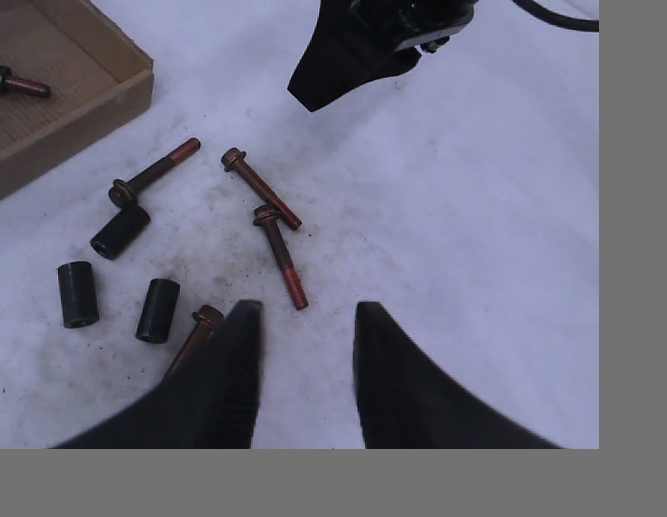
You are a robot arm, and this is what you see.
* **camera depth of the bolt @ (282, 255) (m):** 0.308
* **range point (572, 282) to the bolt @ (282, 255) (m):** 0.249
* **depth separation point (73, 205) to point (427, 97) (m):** 0.144
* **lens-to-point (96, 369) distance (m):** 0.255
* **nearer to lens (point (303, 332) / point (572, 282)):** point (303, 332)
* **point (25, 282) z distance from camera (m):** 0.265
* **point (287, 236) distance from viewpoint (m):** 0.328
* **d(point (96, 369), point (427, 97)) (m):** 0.352
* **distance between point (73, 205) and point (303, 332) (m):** 0.167
